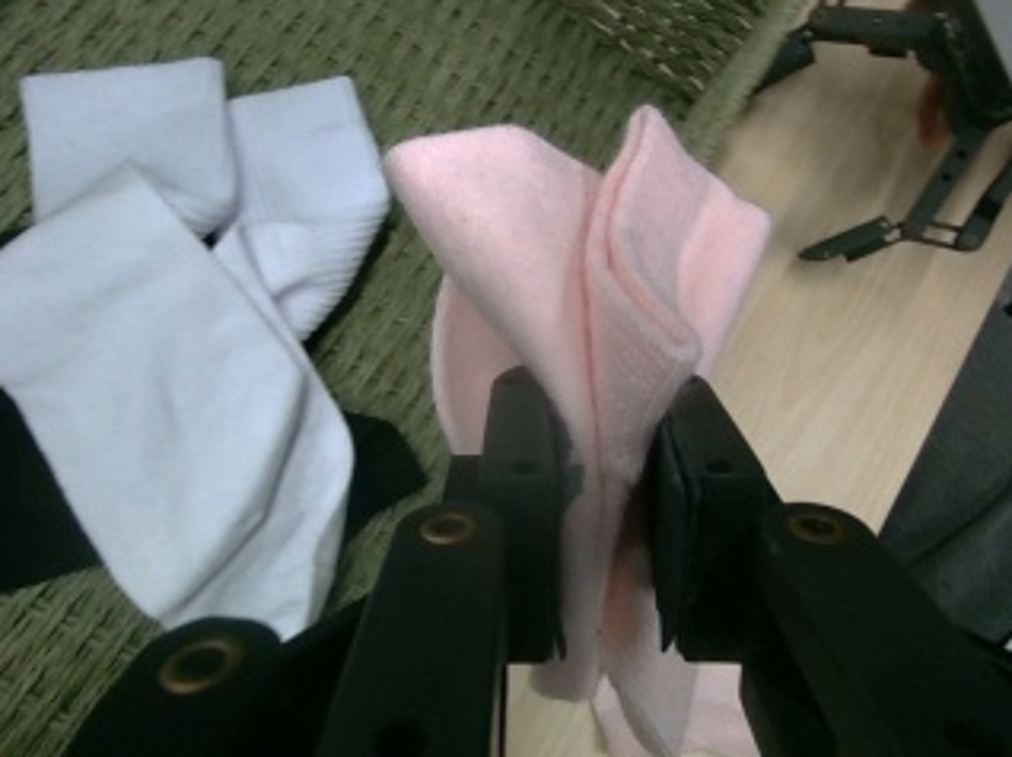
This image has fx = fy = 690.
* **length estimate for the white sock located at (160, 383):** 6.2 inches
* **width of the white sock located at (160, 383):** 3.3 inches
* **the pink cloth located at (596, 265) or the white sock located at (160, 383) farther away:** the white sock
